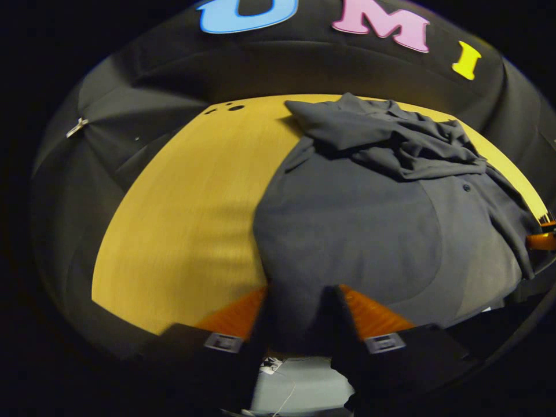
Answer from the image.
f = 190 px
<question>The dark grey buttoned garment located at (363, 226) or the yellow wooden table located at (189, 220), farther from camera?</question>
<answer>yellow wooden table</answer>
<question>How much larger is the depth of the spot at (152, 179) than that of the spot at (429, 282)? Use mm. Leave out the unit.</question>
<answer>163</answer>
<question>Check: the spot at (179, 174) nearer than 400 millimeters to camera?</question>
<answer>yes</answer>
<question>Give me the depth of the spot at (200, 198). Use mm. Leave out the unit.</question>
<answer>230</answer>
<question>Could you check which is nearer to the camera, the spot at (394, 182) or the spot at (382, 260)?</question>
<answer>spot at (382, 260)</answer>
